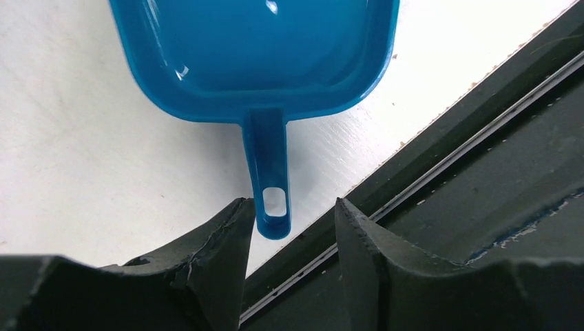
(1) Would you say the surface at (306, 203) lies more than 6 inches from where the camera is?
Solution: Yes
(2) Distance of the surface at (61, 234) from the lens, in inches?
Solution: 7.9 inches
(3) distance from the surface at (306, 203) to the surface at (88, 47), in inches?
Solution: 5.6 inches
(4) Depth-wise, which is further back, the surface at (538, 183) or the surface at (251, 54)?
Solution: The surface at (538, 183)
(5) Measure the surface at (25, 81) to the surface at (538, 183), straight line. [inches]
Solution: 11.6 inches
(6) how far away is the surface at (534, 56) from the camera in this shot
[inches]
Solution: 5.7 inches
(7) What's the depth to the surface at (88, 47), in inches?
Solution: 5.8 inches
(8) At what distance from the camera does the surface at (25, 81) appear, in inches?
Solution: 6.1 inches
